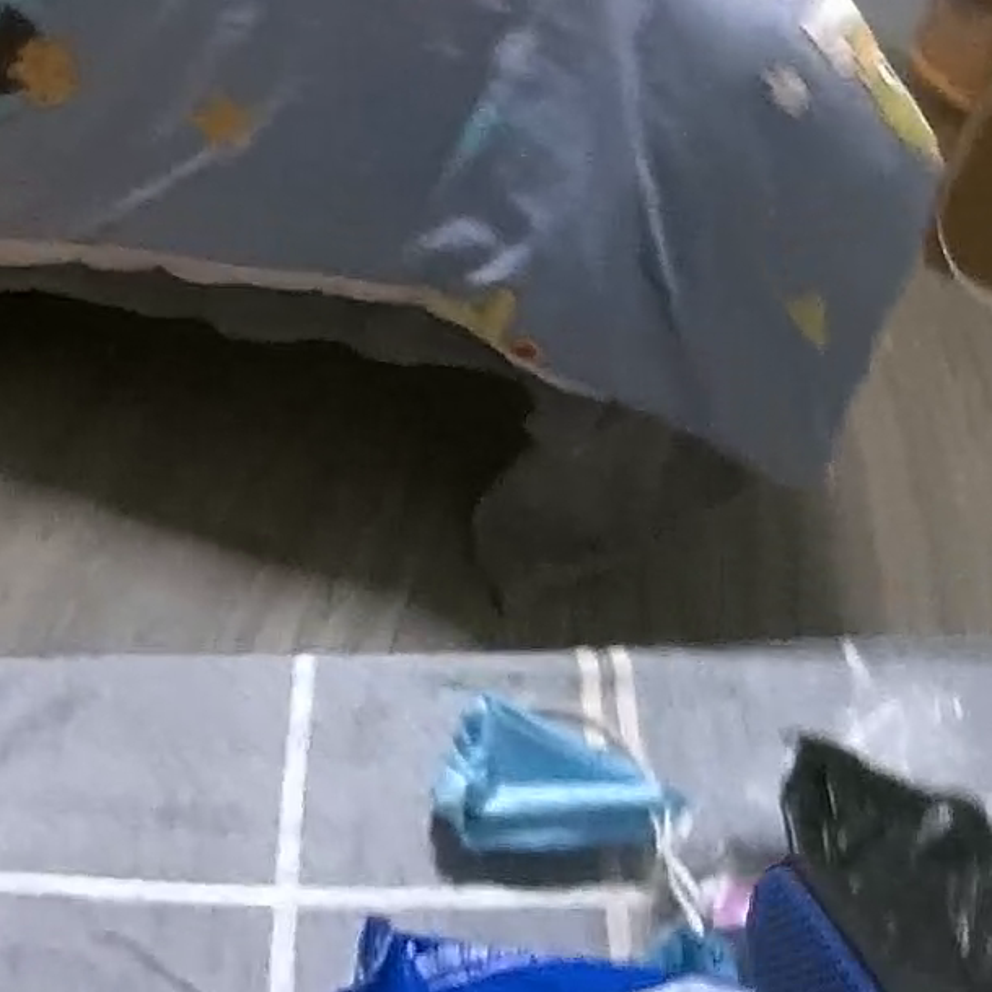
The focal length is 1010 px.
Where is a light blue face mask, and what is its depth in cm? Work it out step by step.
Location: (525, 785)
Edge pixels: (536, 854), (582, 732)
Apparent size = sqrt((582 - 536)^2 + (854 - 732)^2) = 130 px
Real size: about 4.5 cm
Depth = focal length * real size / apparent size = 1010 * 4.5 / 130 = 35.0 cm
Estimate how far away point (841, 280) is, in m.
0.53
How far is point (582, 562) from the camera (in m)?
0.76
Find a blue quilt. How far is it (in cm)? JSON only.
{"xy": [461, 28], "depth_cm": 52.8}
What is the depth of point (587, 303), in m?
0.56
